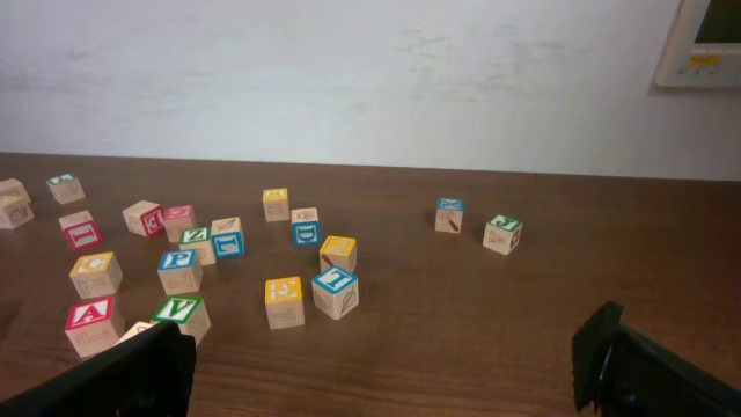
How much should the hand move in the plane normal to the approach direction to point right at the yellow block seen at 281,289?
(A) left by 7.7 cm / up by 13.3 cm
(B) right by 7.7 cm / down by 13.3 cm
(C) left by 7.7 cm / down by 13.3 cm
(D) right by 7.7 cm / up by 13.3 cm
(C) left by 7.7 cm / down by 13.3 cm
